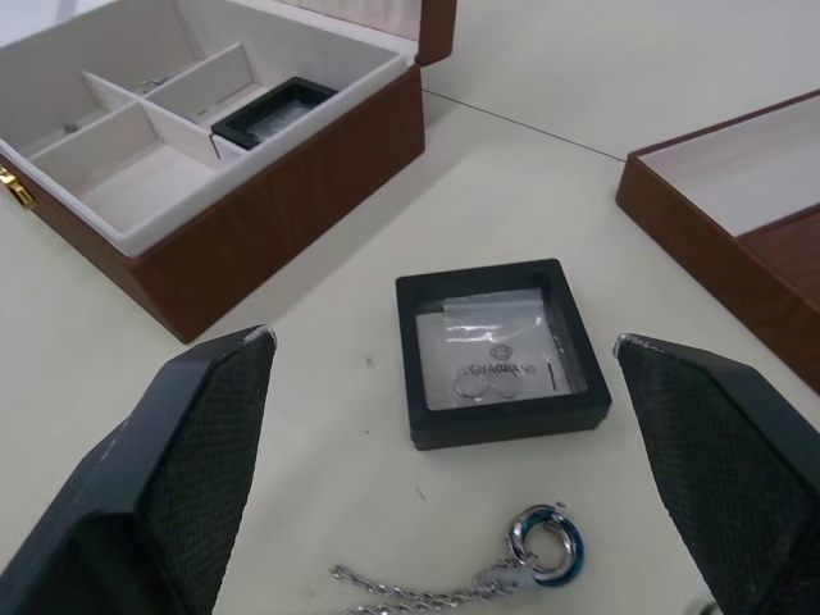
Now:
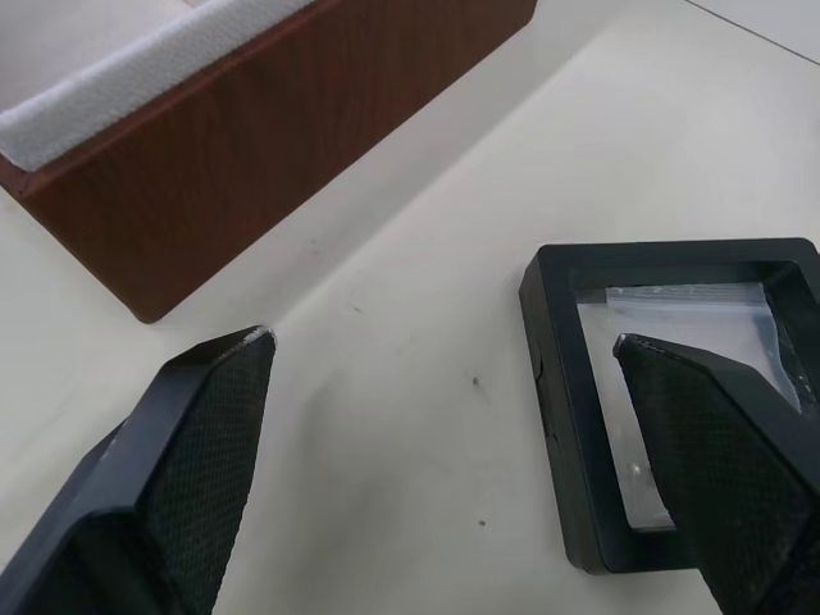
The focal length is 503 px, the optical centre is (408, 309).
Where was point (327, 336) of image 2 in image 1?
[285, 342]
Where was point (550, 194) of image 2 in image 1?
[424, 253]
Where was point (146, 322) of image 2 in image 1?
[185, 343]
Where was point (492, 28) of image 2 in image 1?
[391, 161]
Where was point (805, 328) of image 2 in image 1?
[556, 309]
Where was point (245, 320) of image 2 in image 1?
hidden
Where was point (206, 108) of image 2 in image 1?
[214, 223]
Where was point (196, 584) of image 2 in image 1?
on the gripper
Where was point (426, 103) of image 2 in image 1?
[352, 209]
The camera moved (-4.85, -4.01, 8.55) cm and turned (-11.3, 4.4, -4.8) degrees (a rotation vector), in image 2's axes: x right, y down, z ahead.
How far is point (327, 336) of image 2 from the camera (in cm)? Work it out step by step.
In image 1: (285, 342)
Lens distortion: small
With the camera's turn undone = (285, 342) rotated by (11.3, -4.4, 4.8) degrees = (244, 230)
Parallax in y = 230 - 336 = -106 px
Pixels from centre = 230 - 309 = -79 px
Depth = (focal length · move down - pixels from centre · move ahead) / parallax = (503 · (-4.01) - (-79) · 8.55) / (-106) = (-2017.03 - (-675.45)) / (-106) = -1341.58 / (-106) = 12.7 cm
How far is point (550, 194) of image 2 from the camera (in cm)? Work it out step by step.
In image 1: (424, 253)
Lens distortion: small
With the camera's turn undone = (424, 253) rotated by (11.3, -4.4, 4.8) degrees = (394, 149)
Parallax in x = 394 - 550 = -156 px
Pixels from centre = 394 - 408 = -14 px
Depth = (focal length · move right - pixels from centre · move ahead) / parallax = (503 · (-4.85) - (-14) · 8.55) / (-156) = (-2439.55 - (-119.7)) / (-156) = -2319.85 / (-156) = 14.9 cm
